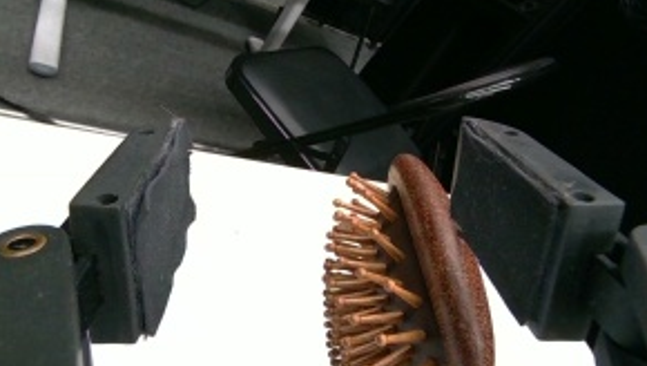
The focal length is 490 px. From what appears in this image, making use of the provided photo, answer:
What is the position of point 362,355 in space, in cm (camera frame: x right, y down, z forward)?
(1.0, 4.5, 12.9)

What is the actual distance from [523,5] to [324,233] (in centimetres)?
113.2

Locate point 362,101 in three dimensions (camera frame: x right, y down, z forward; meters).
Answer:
(0.091, -0.195, 1.152)

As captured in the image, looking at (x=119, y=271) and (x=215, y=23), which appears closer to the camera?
(x=119, y=271)

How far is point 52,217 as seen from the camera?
0.963 ft

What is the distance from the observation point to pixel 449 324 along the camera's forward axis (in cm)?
10.4

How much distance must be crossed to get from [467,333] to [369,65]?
1.440m

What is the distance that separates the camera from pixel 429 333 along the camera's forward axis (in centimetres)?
11.3

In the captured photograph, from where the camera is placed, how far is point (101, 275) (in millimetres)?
75

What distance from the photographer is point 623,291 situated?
7.4 cm

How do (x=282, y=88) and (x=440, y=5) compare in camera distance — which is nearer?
(x=282, y=88)

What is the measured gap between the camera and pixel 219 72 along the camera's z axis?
5.601 ft

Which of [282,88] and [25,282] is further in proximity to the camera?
[282,88]

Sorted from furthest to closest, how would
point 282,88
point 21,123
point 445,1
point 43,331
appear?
1. point 445,1
2. point 282,88
3. point 21,123
4. point 43,331

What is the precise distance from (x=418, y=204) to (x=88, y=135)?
0.325 meters

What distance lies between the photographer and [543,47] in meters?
1.273

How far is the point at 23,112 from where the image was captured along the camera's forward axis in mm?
1129

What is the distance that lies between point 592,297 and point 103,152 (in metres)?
0.360

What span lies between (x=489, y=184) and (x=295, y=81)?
0.974 meters

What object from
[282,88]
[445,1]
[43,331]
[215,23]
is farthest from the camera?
[215,23]

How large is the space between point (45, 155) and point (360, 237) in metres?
0.285

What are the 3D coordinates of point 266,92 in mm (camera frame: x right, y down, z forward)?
(-115, -181, 955)

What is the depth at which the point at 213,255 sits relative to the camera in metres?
0.344
